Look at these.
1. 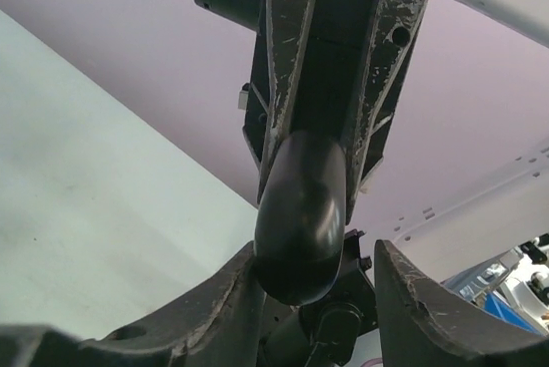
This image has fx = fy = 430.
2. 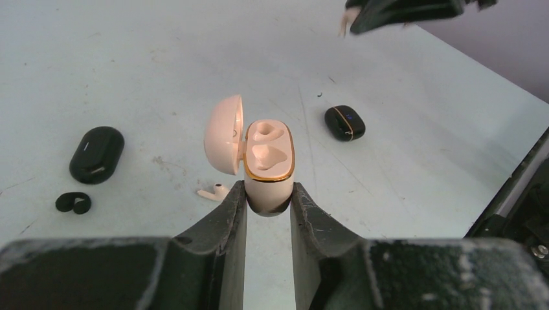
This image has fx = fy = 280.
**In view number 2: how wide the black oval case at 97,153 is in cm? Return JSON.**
{"value_cm": 3.9}

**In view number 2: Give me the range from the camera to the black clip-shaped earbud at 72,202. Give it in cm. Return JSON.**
{"value_cm": 25.1}

